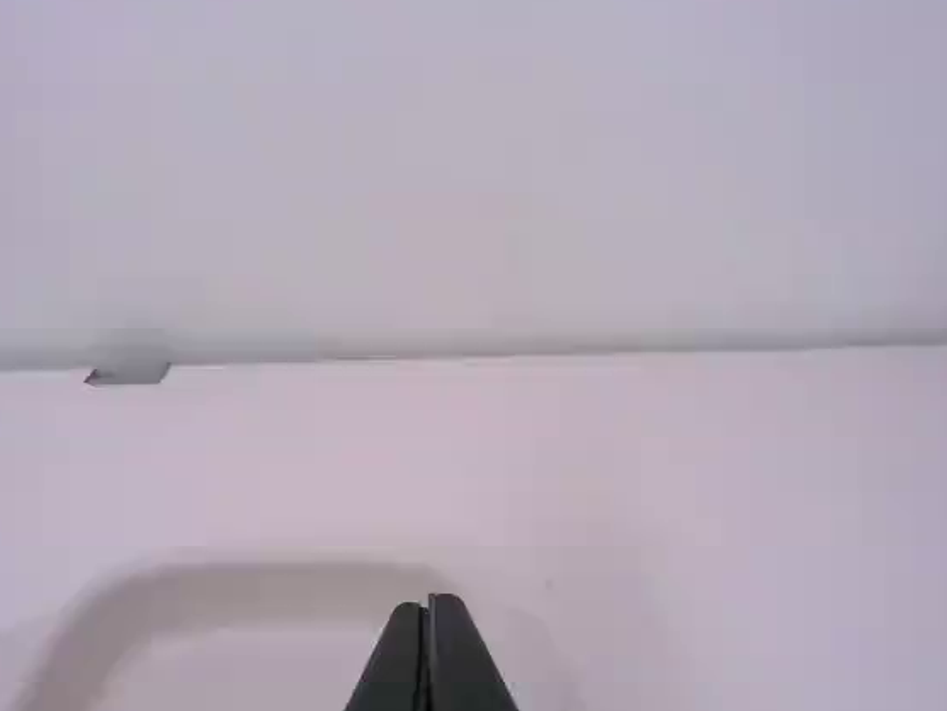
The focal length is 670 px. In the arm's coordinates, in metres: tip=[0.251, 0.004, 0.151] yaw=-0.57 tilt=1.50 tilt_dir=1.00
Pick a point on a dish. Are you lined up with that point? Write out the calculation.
Dish: pixel (187, 657)
Going straight down, the gripper lands: below the picture
Error right in the picture ≈ -0.118 m
Error up in the picture ≈ 0.147 m
Picture right, in the arm's axes = (cos(yaw), sin(yaw)) = (cos(-0.57), sin(-0.57)) = (0.842, -0.540)
Picture up, in the arm's axes = (-sin(yaw), cos(yaw)) = (0.540, 0.842)
Move = error right * picture right + error up * picture up = -0.118 * (0.842, -0.540) + 0.147 * (0.540, 0.842) = (-0.020, 0.187) m
Target = tip + move = (0.251, 0.004) + (-0.020, 0.187) = (0.231, 0.191) m
Distance to move = sqrt((-0.020)^2 + 0.187^2) = 0.188 m
Lined up (within 0.02 m)? 0.188 >= 0.02, so no
